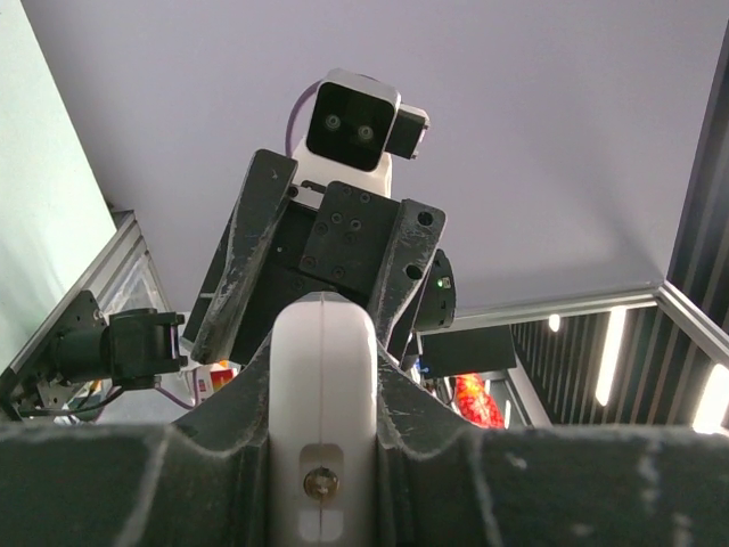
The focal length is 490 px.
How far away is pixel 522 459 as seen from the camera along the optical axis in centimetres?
4.1

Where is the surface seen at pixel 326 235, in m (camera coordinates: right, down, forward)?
(-0.018, -0.018, 0.232)

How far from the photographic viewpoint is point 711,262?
2.391 metres

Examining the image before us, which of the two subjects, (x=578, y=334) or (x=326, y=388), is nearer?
(x=326, y=388)

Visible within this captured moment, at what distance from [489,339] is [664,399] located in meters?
2.496

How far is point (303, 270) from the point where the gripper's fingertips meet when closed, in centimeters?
8.1

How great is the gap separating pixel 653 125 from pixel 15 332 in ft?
3.020

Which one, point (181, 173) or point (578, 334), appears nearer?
point (181, 173)

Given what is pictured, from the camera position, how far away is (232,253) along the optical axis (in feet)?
0.644

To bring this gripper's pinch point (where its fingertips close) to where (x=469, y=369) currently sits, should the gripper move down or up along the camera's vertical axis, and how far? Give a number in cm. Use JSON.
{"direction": "down", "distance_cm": 19.1}

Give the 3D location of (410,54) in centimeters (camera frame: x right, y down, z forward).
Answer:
(6.4, -31.2, 70.1)

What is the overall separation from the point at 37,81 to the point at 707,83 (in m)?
0.946

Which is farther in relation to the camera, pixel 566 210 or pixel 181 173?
pixel 566 210

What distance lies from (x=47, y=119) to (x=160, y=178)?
7.38 inches

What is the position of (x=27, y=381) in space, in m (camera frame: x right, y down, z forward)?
(-0.352, 0.113, 0.486)

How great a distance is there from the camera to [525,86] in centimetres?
74.1

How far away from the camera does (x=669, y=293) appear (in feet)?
2.978

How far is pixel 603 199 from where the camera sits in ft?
2.793

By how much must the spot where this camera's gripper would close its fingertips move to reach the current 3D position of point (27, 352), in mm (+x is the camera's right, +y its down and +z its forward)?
(-351, 66, 352)

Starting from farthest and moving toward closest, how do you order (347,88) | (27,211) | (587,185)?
1. (587,185)
2. (27,211)
3. (347,88)

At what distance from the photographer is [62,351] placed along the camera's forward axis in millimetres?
527

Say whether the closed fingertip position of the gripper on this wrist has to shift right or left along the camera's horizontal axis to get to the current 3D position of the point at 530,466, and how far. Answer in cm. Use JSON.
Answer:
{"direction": "right", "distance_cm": 2.5}

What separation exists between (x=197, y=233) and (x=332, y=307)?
0.783 m

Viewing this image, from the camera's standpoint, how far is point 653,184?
2.772 ft

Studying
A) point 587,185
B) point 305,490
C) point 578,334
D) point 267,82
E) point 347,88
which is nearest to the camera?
point 305,490

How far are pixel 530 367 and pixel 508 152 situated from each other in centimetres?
431.7

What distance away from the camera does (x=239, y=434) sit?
81mm
